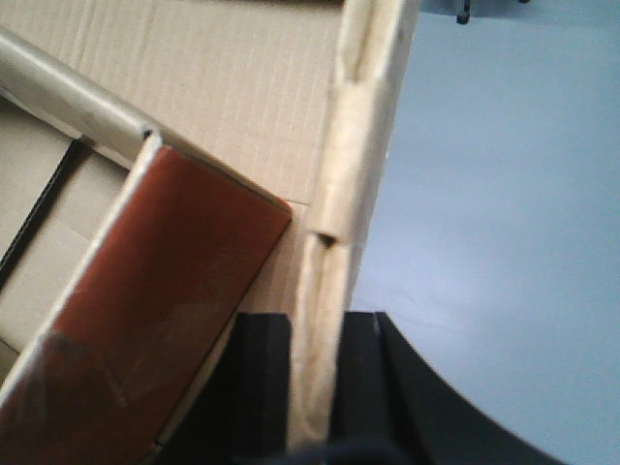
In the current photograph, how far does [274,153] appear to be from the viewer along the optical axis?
0.874ft

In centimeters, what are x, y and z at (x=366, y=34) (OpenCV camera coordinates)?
(1.2, -3.9, 10.1)

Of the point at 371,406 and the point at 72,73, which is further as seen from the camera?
the point at 72,73

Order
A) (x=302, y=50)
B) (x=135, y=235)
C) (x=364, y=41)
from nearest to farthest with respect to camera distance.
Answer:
(x=364, y=41) < (x=135, y=235) < (x=302, y=50)

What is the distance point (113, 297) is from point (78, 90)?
0.07 metres

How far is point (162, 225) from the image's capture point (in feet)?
0.49

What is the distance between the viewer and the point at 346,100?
98 mm

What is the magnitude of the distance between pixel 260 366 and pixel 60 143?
25.5 centimetres

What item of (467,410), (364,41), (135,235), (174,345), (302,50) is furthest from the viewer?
(302,50)

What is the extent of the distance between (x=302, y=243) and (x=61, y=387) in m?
0.13

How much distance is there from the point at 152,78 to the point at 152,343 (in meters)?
0.18

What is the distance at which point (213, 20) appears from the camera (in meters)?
0.29

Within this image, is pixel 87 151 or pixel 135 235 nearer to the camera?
pixel 135 235

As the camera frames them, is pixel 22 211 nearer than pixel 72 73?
No

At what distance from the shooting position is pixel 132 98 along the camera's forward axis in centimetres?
29.9

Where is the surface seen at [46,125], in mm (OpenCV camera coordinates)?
(-161, -57, 295)

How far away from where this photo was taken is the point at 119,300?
15.1cm

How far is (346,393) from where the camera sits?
8.6 centimetres

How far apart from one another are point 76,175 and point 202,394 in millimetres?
241

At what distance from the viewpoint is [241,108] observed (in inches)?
10.87

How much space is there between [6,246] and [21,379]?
187 mm

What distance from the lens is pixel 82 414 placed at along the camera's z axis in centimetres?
16.1

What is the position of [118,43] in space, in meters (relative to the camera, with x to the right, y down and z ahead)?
(-0.121, -0.111, 0.304)
